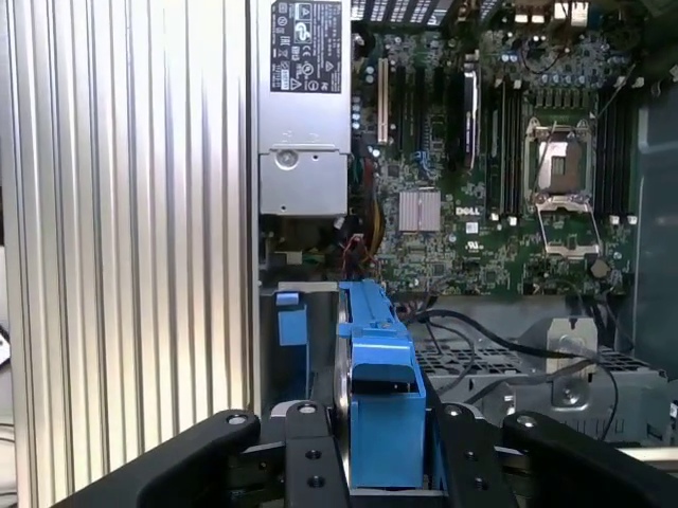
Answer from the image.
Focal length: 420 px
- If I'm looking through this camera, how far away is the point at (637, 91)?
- 45 centimetres
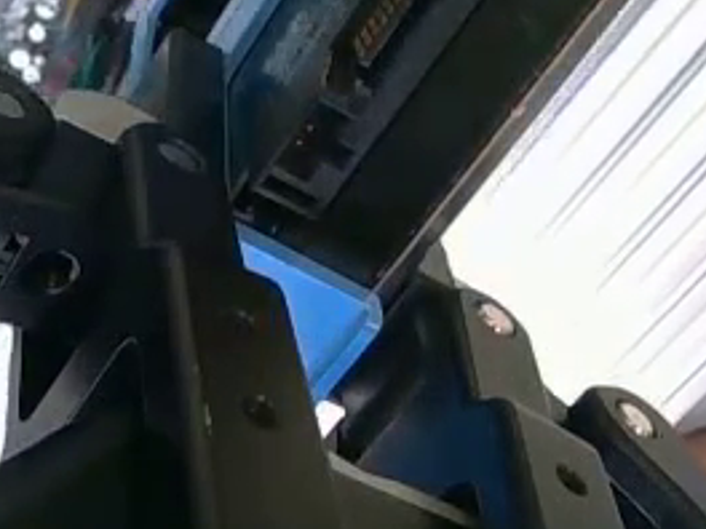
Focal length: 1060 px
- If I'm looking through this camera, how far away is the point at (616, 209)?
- 53 centimetres
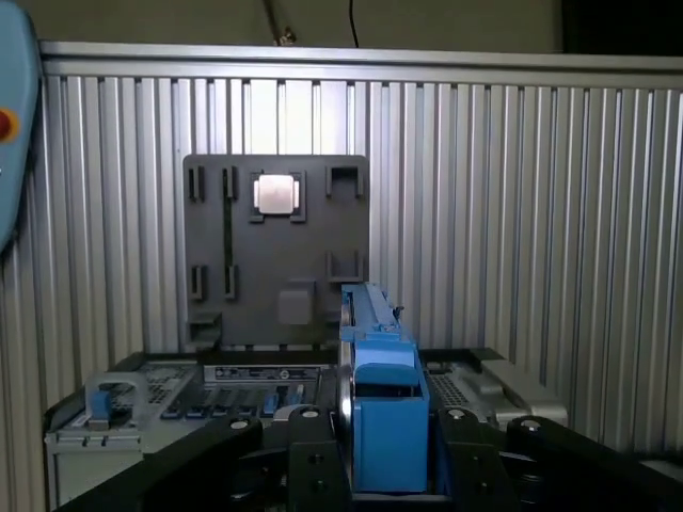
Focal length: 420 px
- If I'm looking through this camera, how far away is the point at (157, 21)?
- 111 centimetres
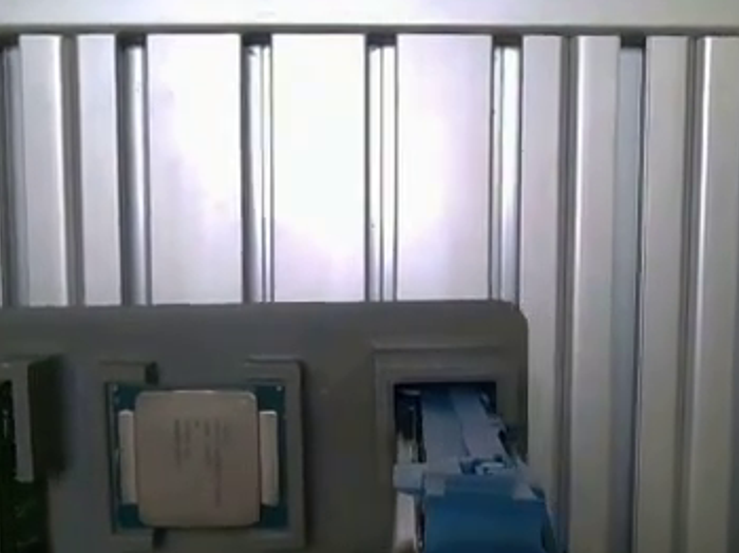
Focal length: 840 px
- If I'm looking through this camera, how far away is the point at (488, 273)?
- 27 centimetres
